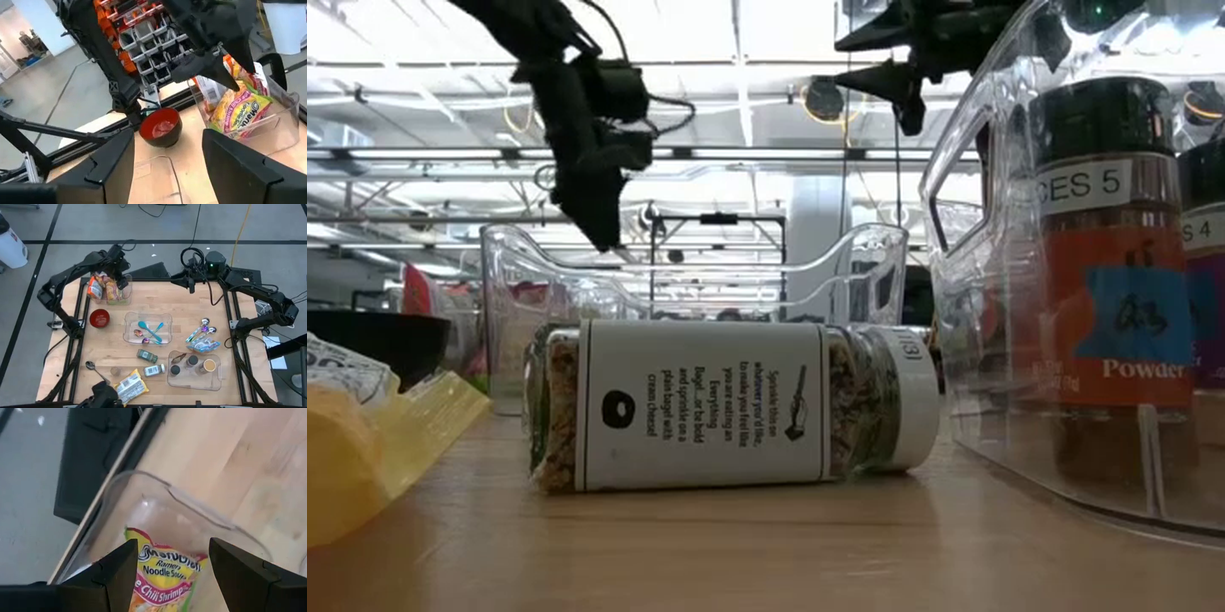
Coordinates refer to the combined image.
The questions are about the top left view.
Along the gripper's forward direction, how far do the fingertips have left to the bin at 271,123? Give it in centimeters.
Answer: 25.2 centimeters.
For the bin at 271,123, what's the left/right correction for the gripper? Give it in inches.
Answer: Right 8.1 inches.
